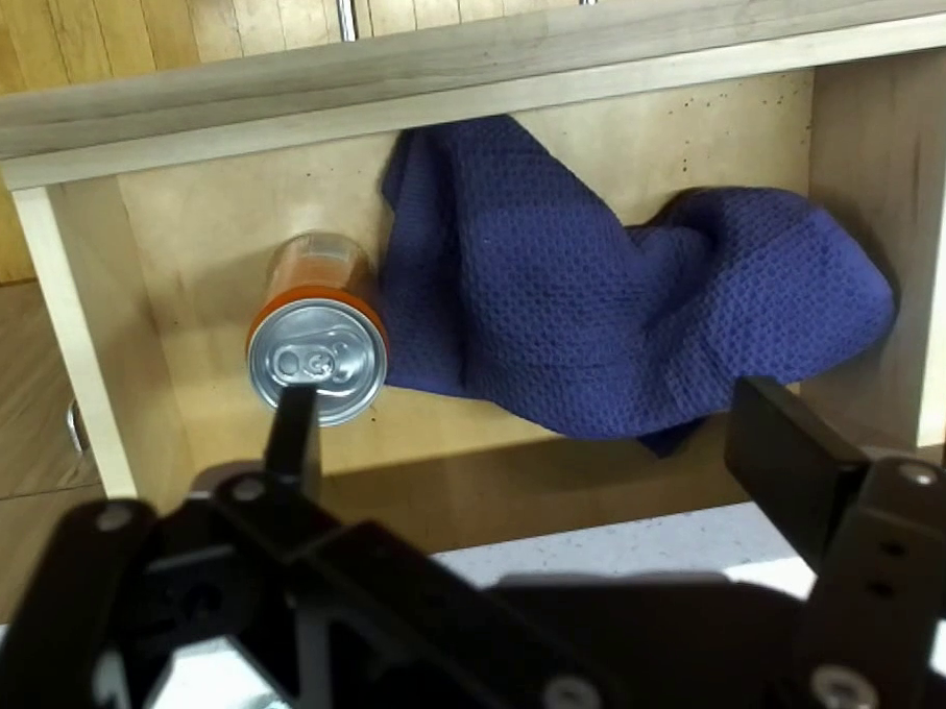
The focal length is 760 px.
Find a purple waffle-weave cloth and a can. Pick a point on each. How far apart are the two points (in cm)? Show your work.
Purple waffle-weave cloth: at (589, 321), depth ≈ 34.7 cm
Can: at (316, 332), depth ≈ 30.1 cm
Offset in the image plane ≈ 12.0 cm
Depth offset = 34.7 - 30.1 = 4.6 cm
Distance = √(offset in the image plane² + depth offset²) = √(12.0² + 4.6²) = 12.9 cm
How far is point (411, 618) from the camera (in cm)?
8.3
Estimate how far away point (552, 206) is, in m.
0.334
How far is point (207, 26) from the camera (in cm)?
101.4
